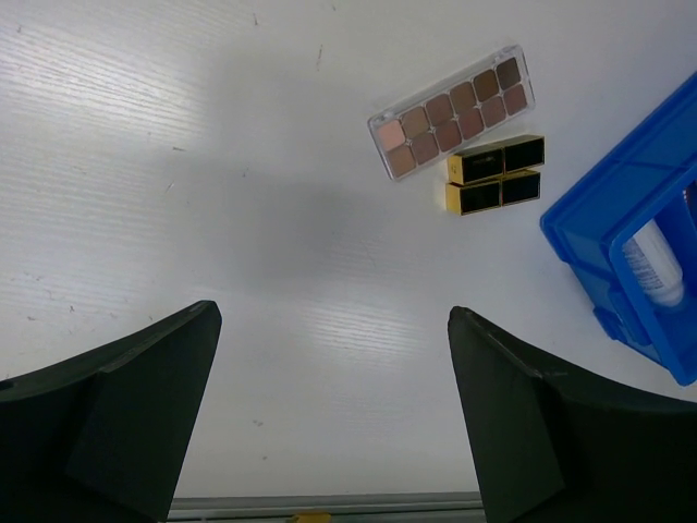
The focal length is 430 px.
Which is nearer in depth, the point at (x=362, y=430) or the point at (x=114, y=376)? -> The point at (x=114, y=376)
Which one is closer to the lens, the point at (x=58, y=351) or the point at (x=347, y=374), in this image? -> The point at (x=58, y=351)
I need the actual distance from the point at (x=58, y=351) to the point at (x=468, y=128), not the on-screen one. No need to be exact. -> Approx. 35 cm
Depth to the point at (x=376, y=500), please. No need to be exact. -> Approx. 44 cm
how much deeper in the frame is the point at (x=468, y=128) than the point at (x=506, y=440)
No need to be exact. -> Approx. 23 cm
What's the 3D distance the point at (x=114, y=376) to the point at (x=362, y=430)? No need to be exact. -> Approx. 35 cm
